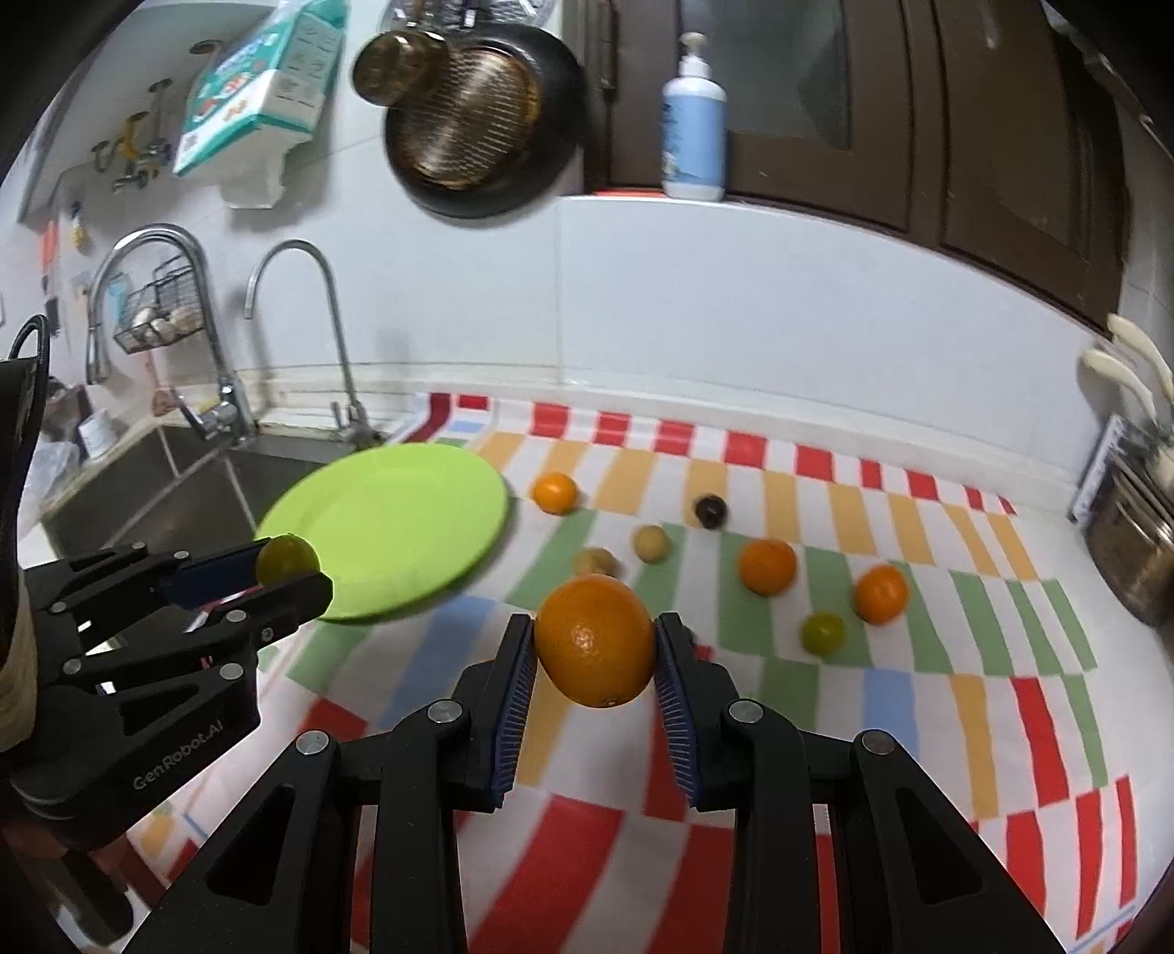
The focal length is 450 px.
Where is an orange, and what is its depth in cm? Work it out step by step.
Pixel: (593, 627)
Endpoints: (565, 582), (627, 701)
Span in the image = √((627 - 565)² + (701 - 582)²) = 134 px
Actual span ≈ 3.3 cm
Distance = focal length · actual span / span in the image = 450 · 3.3 / 134 = 11.1 cm
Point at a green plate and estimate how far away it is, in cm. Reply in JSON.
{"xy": [397, 518], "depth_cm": 35.1}
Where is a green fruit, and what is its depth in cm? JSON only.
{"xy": [821, 634], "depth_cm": 24.2}
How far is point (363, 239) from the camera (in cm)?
42.5
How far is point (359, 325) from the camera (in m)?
0.50
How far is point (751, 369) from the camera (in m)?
0.42
